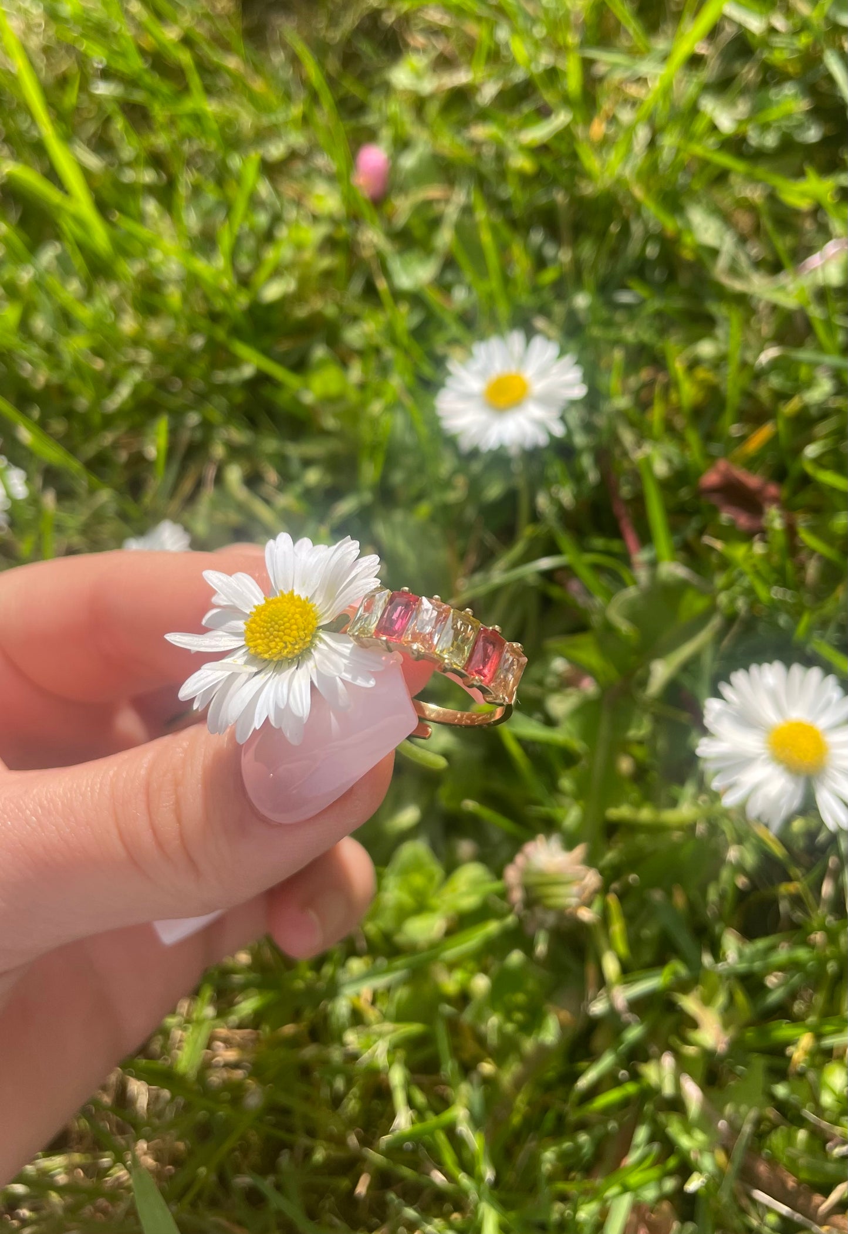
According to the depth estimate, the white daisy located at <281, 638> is 0.12 m from the camera.
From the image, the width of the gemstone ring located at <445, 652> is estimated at 0.02 m.
